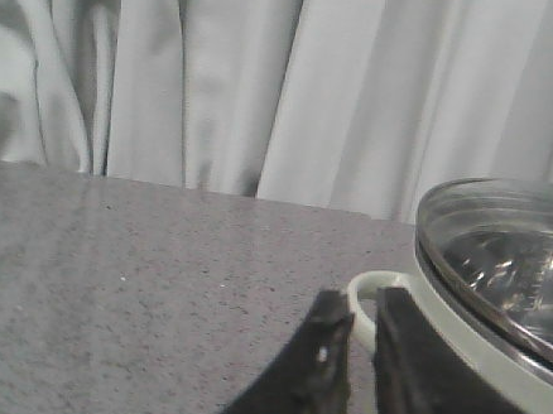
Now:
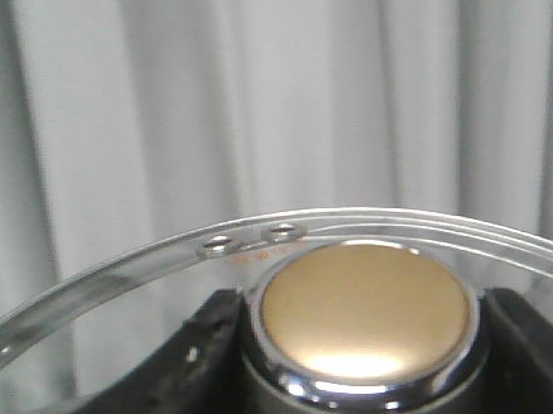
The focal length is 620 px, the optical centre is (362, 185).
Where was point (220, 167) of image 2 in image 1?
[425, 51]
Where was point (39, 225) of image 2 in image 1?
[282, 49]
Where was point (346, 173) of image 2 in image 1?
[528, 86]
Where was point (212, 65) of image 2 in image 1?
out of view
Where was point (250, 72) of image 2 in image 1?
out of view
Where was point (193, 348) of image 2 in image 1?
on the gripper
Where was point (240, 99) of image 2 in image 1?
out of view
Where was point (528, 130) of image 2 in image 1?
out of view
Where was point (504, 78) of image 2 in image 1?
out of view
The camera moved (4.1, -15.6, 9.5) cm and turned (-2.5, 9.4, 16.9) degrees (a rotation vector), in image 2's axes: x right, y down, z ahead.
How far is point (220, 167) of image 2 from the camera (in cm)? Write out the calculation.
Same point in image 1: (425, 51)
Lens distortion: small
Without the rotation = (425, 51) rotated by (2.5, -9.4, -16.9) degrees = (278, 25)
Parallax in y = 25 − 167 = -142 px
Pixels from centre = 25 − 185 = -160 px
Depth = (focal length × move down − pixels from centre × move ahead) / parallax = (620 × (-15.6) − (-160) × 9.5) / (-142) = (-9672 − (-1520)) / (-142) = -8152 / (-142) = 57.4 cm
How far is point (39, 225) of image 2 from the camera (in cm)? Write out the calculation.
Same point in image 1: (282, 49)
Lens distortion: small
Without the rotation = (282, 49) rotated by (2.5, -9.4, -16.9) degrees = (133, 61)
Parallax in y = 61 − 225 = -164 px
Pixels from centre = 61 − 185 = -124 px
Depth = (focal length × move down − pixels from centre × move ahead) / parallax = (620 × (-15.6) − (-124) × 9.5) / (-164) = (-9672 − (-1178)) / (-164) = -8494 / (-164) = 51.8 cm
